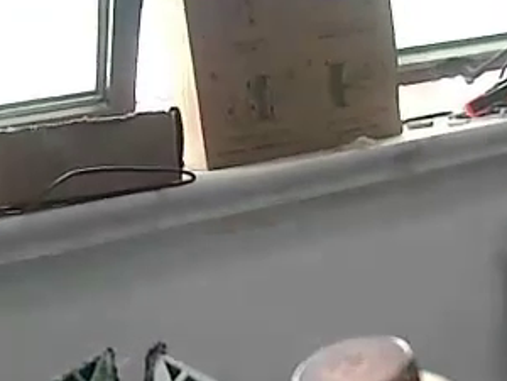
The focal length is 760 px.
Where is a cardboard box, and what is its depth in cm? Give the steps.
Position in the image: (279, 16)
Edge pixels: (174, 54), (392, 29)
Span in the image = sqrt((392 - 174)**2 + (54 - 29)**2) = 219 px
Physical span ~ 18.4 cm
Distance = focal length * physical span / span in the image = 760 * 18.4 / 219 = 63.9 cm
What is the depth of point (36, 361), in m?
0.52
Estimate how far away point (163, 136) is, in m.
0.52
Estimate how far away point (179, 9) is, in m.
0.59
